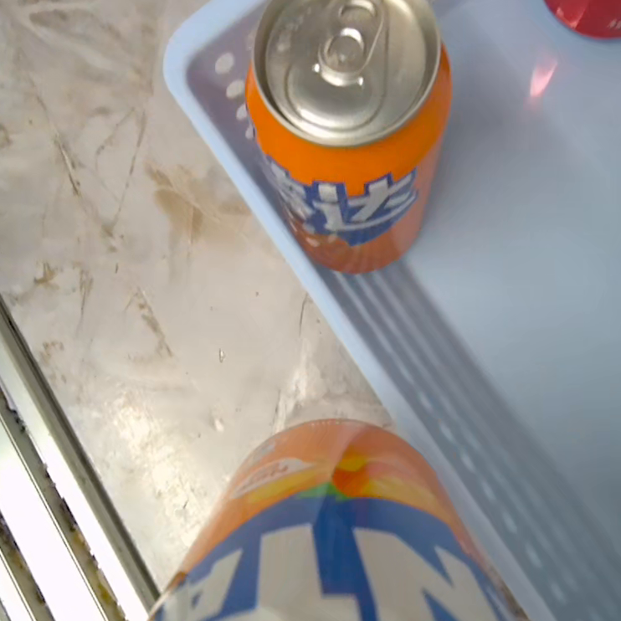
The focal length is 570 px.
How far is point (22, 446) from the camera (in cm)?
27.9
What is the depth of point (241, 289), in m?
0.277
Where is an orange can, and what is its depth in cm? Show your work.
Position in the image: (351, 88)
Endpoints: (258, 145), (450, 82)
Size in pixels = √((450 − 258)² + (145 − 82)²) = 202 px
True size ≈ 5.9 cm
Depth = focal length × true size ÷ size in pixels = 570 × 5.9 ÷ 202 = 16.6 cm
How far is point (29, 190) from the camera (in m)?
0.293
